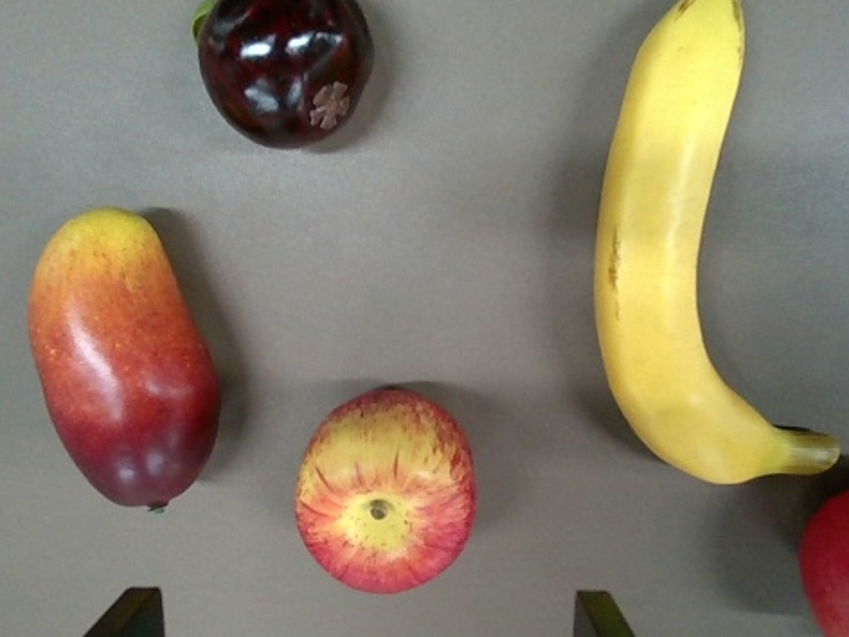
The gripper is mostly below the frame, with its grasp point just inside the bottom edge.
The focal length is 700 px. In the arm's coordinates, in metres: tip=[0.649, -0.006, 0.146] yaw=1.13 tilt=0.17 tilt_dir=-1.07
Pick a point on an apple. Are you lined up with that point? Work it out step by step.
Apple: at (384, 495)
Where the gripper would land: (407, 484)
Gap right in the picture ≈ -0.009 m
Gap up in the picture ≈ -0.005 m
Picture right, in the arm's axes = (cos(yaw), sin(yaw)) = (cos(1.13), sin(1.13)) = (0.427, 0.904)
Picture up, in the arm's axes = (-sin(yaw), cos(yaw)) = (-0.904, 0.427)
Move = gap right × picture right + gap up × picture up = -0.009 × (0.427, 0.904) + (-0.005) × (-0.904, 0.427) = (0.001, -0.010) m
Goal = tip + move = (0.649, -0.006) + (0.001, -0.010) = (0.650, -0.016) m
Length of the move = √(0.001² + (-0.010)²) = 0.010 m
Lined up (within 0.02 m)? 0.010 < 0.02, so yes
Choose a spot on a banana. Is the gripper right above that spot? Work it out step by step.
Banana: at (697, 423)
Where the gripper would land: (407, 484)
Gap right in the picture ≈ 0.105 m
Gap up in the picture ≈ 0.015 m
Picture right, in the arm's axes = (cos(yaw), sin(yaw)) = (cos(1.13), sin(1.13)) = (0.427, 0.904)
Picture up, in the arm's axes = (-sin(yaw), cos(yaw)) = (-0.904, 0.427)
Move = gap right × picture right + gap up × picture up = 0.105 × (0.427, 0.904) + 0.015 × (-0.904, 0.427) = (0.031, 0.101) m
Goal = tip + move = (0.649, -0.006) + (0.031, 0.101) = (0.680, 0.095) m
Length of the move = √(0.031² + 0.101²) = 0.106 m
Lined up (within 0.02 m)? 0.106 ≥ 0.02, so no
